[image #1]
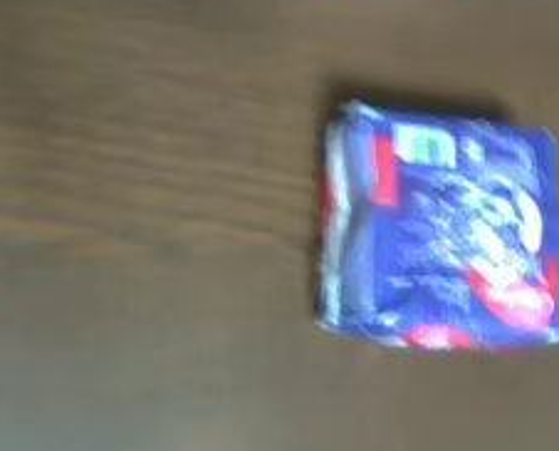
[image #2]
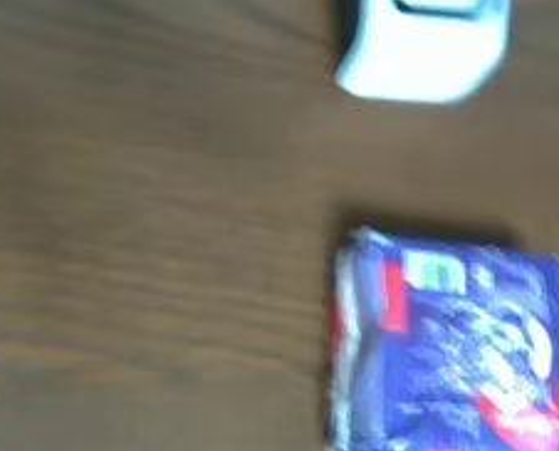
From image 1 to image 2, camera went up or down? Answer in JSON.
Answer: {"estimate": "up"}
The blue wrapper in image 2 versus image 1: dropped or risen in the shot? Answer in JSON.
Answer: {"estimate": "dropped"}
